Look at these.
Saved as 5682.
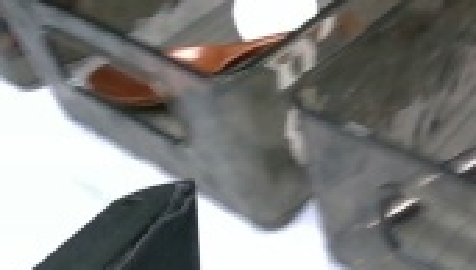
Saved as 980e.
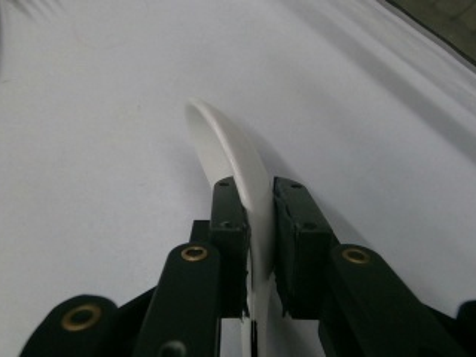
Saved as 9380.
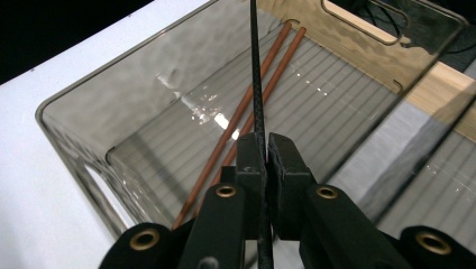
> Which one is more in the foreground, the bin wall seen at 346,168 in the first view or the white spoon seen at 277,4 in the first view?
the bin wall
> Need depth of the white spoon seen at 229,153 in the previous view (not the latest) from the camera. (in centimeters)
9.9 centimetres
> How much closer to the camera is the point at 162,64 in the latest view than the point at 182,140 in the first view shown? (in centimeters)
4.4 centimetres
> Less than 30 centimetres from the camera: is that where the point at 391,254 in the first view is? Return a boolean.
true
